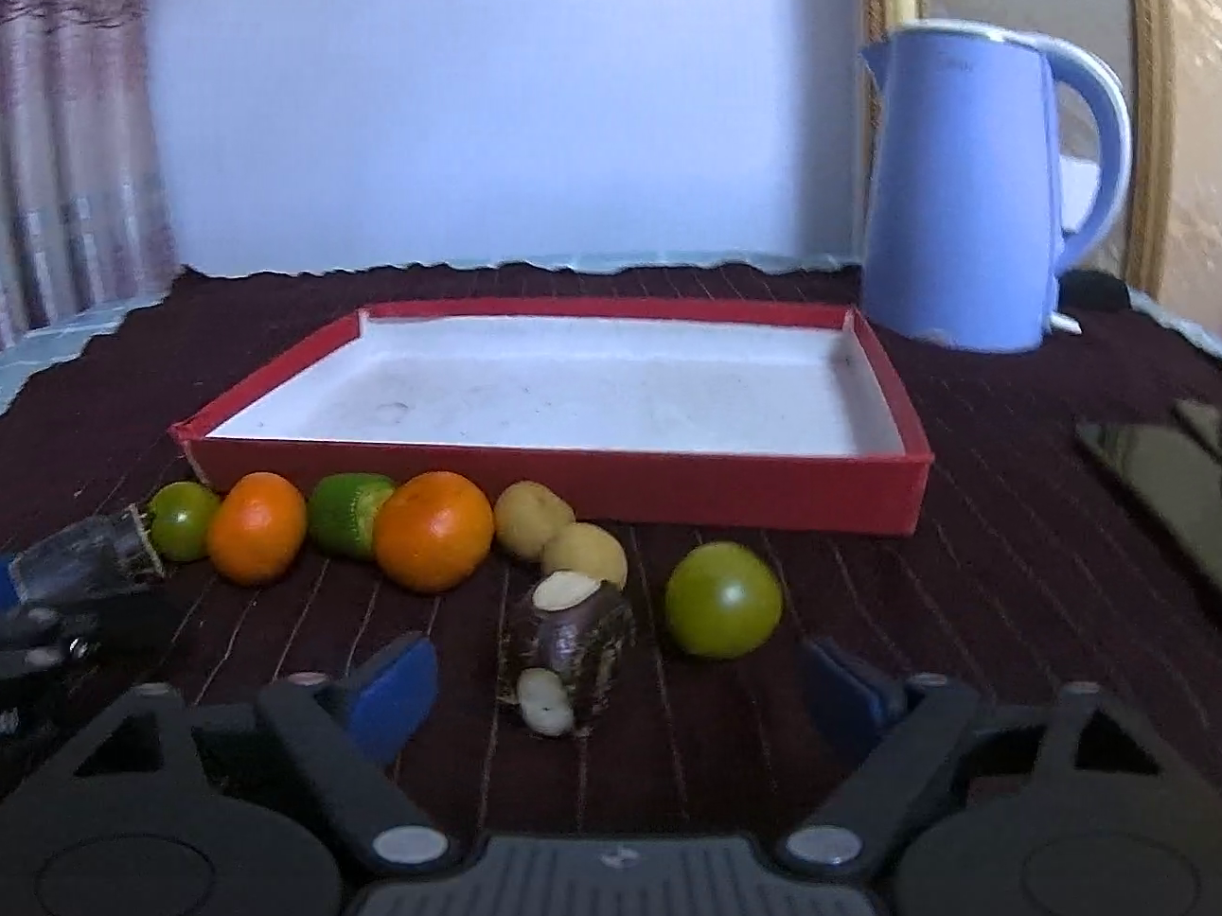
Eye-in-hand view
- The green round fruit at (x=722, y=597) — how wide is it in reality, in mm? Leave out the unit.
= 34
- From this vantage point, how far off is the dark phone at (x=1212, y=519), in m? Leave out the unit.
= 0.223
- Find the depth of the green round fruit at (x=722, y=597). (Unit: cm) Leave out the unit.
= 19.0
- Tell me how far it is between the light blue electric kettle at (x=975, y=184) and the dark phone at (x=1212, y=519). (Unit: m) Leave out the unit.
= 0.281
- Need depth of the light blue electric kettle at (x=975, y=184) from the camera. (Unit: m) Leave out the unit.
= 0.403
